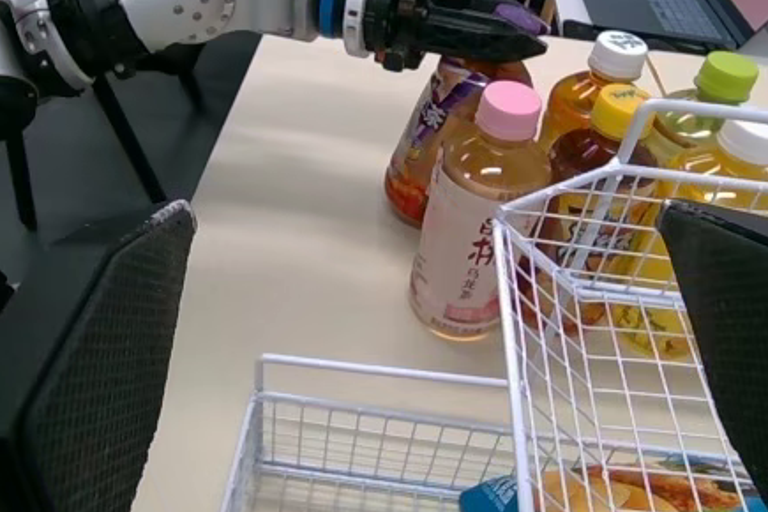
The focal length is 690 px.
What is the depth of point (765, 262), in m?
0.08
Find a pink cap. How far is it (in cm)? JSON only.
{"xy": [507, 113], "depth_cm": 34.6}
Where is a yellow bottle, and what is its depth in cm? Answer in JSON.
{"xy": [742, 152], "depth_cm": 35.5}
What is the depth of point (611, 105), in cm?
36.5
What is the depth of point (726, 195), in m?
0.35
